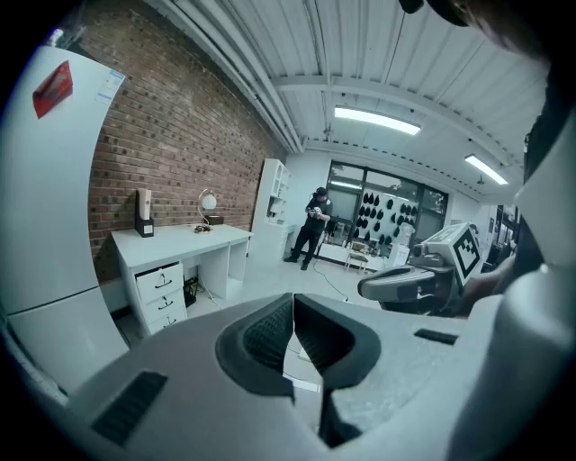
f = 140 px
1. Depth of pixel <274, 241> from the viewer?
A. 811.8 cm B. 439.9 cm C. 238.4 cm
C
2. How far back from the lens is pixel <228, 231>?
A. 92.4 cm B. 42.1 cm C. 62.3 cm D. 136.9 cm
D
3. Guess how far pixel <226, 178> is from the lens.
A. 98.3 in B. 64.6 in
B
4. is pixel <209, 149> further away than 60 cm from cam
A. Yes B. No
A
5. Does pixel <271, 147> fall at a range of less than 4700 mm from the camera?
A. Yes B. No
A
